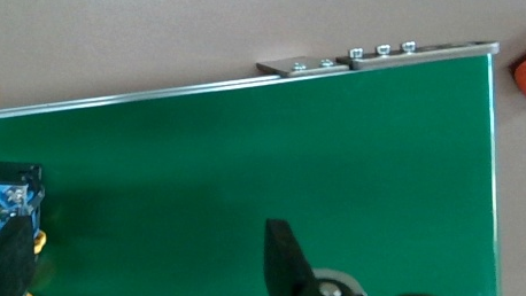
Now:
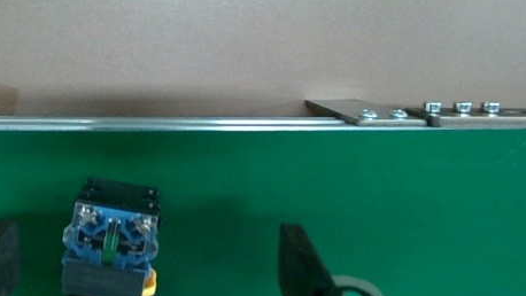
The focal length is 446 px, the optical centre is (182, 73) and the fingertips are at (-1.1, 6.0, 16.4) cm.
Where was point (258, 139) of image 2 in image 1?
[200, 100]
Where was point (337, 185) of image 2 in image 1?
[276, 132]
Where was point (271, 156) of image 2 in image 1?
[214, 114]
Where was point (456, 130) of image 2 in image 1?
[375, 70]
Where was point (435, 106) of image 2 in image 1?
[358, 52]
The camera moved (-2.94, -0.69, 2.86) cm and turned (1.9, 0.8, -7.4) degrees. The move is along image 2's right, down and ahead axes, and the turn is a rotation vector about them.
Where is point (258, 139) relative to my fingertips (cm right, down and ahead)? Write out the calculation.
In image 1: (200, 100)
Lens distortion: small
With the camera's turn undone = (200, 100) rotated by (-1.9, -0.8, 7.4) degrees = (189, 117)
Parallax in x = 189 - 258 = -69 px
Pixels from centre = 189 - 182 = 7 px
Depth = (focal length × move right - pixels from centre × move ahead) / parallax = (446 × (-2.94) - 7 × 2.86) / (-69) = (-1311.24 - 20.02) / (-69) = -1331.26 / (-69) = 19.3 cm
Right of the camera = (x - centre x) × depth / focal length = (258 - 182) × 19.3 / 446 = 3.3 cm
Down from the camera = (y - centre y) × depth / focal length = (139 - 73) × 19.3 / 446 = 2.9 cm
Offset = (right, down, depth) - fingertips = (3.3, 2.9, 19.3) - (-1.1, 6.0, 16.4) = (4.4, -3.1, 2.9) cm
Between the fingers? no
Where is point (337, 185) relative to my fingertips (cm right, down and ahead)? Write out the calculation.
In image 1: (276, 132)
Lens distortion: small
With the camera's turn undone = (276, 132) rotated by (-1.9, -0.8, 7.4) degrees = (261, 158)
Parallax in x = 261 - 337 = -76 px
Pixels from centre = 261 - 182 = 79 px
Depth = (focal length × move right - pixels from centre × move ahead) / parallax = (446 × (-2.94) - 79 × 2.86) / (-76) = (-1311.24 - 225.94) / (-76) = -1537.18 / (-76) = 20.2 cm
Right of the camera = (x - centre x) × depth / focal length = (337 - 182) × 20.2 / 446 = 7.0 cm
Down from the camera = (y - centre y) × depth / focal length = (185 - 73) × 20.2 / 446 = 5.1 cm
Offset = (right, down, depth) - fingertips = (7.0, 5.1, 20.2) - (-1.1, 6.0, 16.4) = (8.1, -0.9, 3.8) cm
Between the fingers? no
